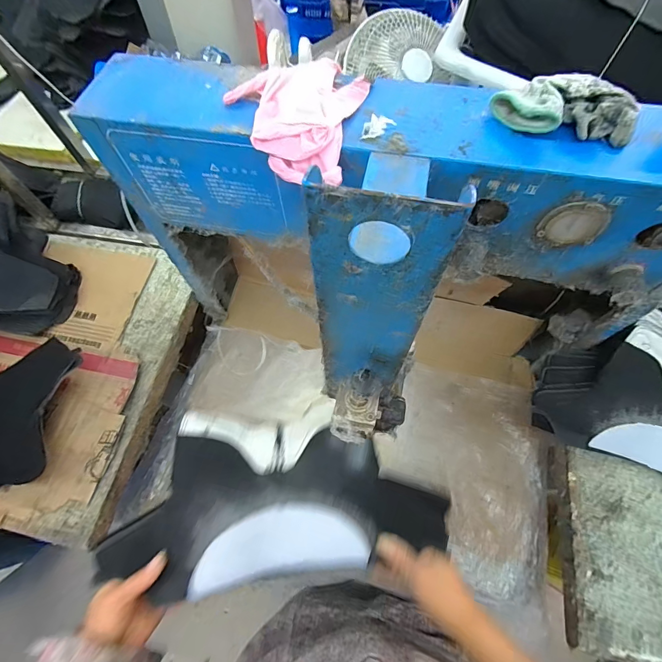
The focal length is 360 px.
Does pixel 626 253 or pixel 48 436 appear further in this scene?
pixel 48 436

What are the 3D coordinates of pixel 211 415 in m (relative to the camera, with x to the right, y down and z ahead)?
(-0.156, 0.111, 0.468)

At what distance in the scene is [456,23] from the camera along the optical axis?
431mm

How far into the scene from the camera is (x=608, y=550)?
1.672ft

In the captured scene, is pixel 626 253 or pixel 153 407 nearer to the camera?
pixel 626 253

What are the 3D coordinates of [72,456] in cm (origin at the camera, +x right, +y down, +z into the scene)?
(-40.4, 19.6, 55.6)

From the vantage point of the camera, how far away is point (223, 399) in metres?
0.682

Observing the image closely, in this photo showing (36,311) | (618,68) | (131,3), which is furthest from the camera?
(131,3)

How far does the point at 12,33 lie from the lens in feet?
2.531

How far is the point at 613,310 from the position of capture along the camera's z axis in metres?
0.462

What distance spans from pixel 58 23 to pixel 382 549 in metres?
1.109

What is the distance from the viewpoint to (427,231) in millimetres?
131

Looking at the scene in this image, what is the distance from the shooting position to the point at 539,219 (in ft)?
1.154

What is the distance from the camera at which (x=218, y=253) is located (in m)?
0.691

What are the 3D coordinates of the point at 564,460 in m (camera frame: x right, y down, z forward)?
(0.371, 0.205, 0.567)

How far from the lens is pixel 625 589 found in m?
0.489

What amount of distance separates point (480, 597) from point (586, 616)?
0.445 feet

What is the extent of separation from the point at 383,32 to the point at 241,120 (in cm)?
40.5

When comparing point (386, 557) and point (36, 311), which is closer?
point (386, 557)

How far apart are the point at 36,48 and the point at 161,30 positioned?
290 mm

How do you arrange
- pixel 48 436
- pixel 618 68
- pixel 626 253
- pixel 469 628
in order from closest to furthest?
pixel 469 628, pixel 626 253, pixel 618 68, pixel 48 436

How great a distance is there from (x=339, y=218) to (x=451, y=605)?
389mm

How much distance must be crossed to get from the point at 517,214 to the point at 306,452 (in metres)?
0.349
